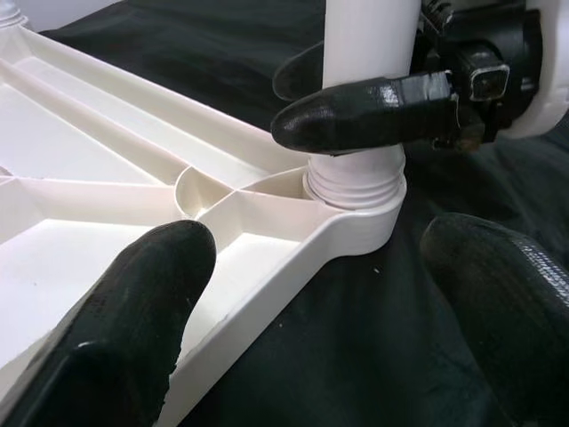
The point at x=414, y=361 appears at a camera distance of sixteen centimetres.
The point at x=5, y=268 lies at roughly eighteen centimetres from the camera.
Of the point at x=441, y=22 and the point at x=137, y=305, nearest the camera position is the point at x=137, y=305.
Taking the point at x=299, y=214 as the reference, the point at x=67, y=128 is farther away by ten centimetres.
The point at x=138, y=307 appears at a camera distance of six centimetres.
